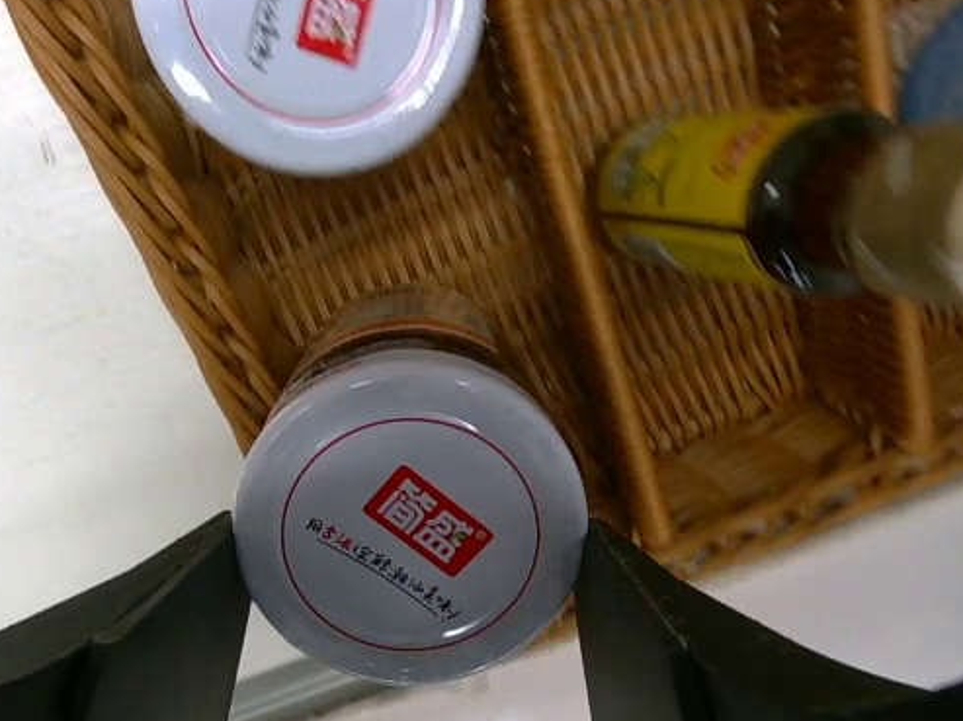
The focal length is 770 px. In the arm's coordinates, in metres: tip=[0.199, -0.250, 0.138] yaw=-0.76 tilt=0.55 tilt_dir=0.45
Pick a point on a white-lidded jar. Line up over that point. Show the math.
White-lidded jar: at (319, 73)
Spot straight below the gripper: (412, 533)
Gap right in the picture ≈ -0.013 m
Gap up in the picture ≈ 0.083 m
Picture right, in the arm's axes = (cos(yaw), sin(yaw)) = (cos(-0.76), sin(-0.76)) = (0.725, -0.689)
Picture up, in the arm's axes = (-sin(yaw), cos(yaw)) = (0.689, 0.725)
Move = gap right × picture right + gap up × picture up = -0.013 × (0.725, -0.689) + 0.083 × (0.689, 0.725) = (0.048, 0.069) m
New position = tip + move = (0.199, -0.250) + (0.048, 0.069) = (0.247, -0.181) m
Length of the move = √(0.048² + 0.069²) = 0.084 m
Lined up already (within 0.02 m)? 0.084 ≥ 0.02, so no
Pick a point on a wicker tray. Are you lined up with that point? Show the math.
Wicker tray: at (735, 419)
Spot straight below the gripper: (412, 533)
Gap right in the picture ≈ 0.142 m
Gap up in the picture ≈ -0.026 m (measured in the arm's xy plane; from this camera angle, the point appears above the landing spot)
Picture right, in the arm's axes = (cos(yaw), sin(yaw)) = (cos(-0.76), sin(-0.76)) = (0.725, -0.689)
Picture up, in the arm's axes = (-sin(yaw), cos(yaw)) = (0.689, 0.725)
Move = gap right × picture right + gap up × picture up = 0.142 × (0.725, -0.689) + (-0.026) × (0.689, 0.725) = (0.085, -0.117) m
New position = tip + move = (0.199, -0.250) + (0.085, -0.117) = (0.284, -0.367) m
Length of the move = √(0.085² + (-0.117)²) = 0.145 m
Lined up (within 0.02 m)? 0.145 ≥ 0.02, so no
